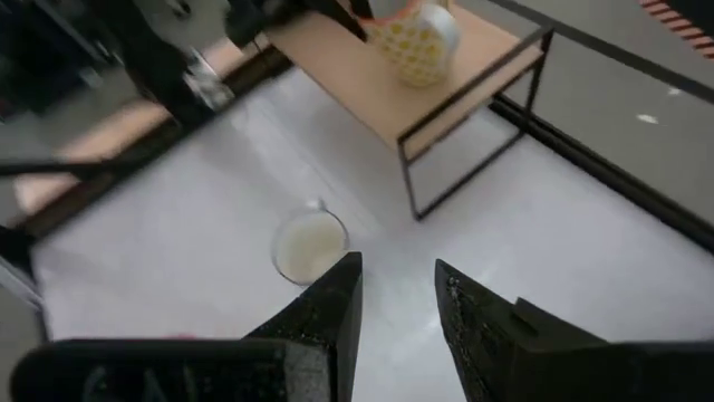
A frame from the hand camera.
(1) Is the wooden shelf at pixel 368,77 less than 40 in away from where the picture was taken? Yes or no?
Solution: Yes.
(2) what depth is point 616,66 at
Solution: Approx. 60.0 in.
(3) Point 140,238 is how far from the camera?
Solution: Approx. 22.8 in.
